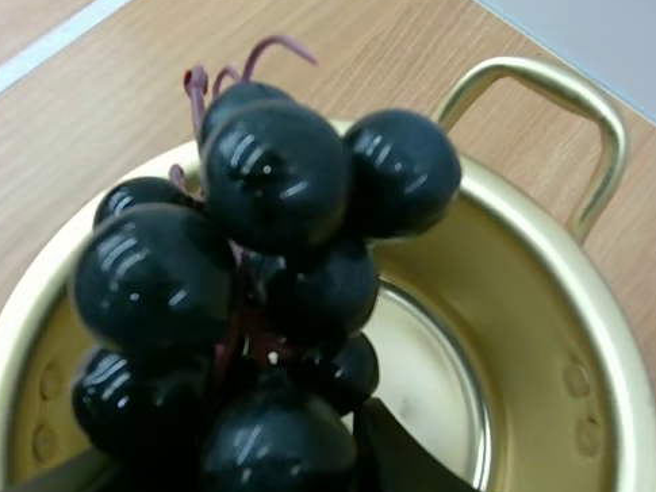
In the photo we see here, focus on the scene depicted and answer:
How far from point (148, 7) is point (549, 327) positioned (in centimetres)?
23.5

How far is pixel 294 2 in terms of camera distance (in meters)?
0.263

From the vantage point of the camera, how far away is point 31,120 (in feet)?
0.772

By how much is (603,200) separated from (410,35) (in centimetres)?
15.1

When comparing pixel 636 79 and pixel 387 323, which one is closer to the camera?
pixel 387 323

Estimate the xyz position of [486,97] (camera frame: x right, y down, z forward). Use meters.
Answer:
(0.072, -0.067, 0.242)

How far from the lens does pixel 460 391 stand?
0.182 metres

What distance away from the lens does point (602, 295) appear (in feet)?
0.423

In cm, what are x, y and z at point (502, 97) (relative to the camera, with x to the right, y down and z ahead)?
(7.9, -6.7, 24.2)

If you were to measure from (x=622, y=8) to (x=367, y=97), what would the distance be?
139mm

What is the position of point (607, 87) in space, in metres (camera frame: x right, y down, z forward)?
(0.129, -0.073, 0.243)

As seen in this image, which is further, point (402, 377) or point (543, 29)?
point (543, 29)

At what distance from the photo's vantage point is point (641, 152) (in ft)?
0.760

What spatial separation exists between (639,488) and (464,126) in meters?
0.164

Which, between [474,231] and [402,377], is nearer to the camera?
[474,231]

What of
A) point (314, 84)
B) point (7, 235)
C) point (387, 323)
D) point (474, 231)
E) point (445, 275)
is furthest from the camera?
point (314, 84)

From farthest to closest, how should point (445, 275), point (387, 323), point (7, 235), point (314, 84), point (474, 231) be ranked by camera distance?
point (314, 84) → point (7, 235) → point (387, 323) → point (445, 275) → point (474, 231)

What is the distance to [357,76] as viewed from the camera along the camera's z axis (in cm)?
24.6

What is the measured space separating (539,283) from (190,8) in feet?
0.702

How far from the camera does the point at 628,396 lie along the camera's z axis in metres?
0.120

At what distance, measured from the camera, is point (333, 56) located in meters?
0.251

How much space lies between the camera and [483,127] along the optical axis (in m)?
0.236
